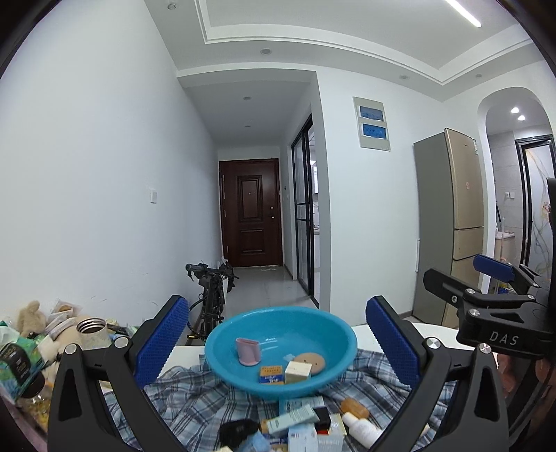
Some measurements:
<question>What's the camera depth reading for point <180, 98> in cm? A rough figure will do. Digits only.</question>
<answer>154</answer>
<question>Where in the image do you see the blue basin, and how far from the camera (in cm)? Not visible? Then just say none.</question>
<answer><326, 374>, 31 centimetres</answer>
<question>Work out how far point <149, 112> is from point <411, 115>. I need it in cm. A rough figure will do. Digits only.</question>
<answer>231</answer>
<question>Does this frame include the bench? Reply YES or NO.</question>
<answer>NO</answer>
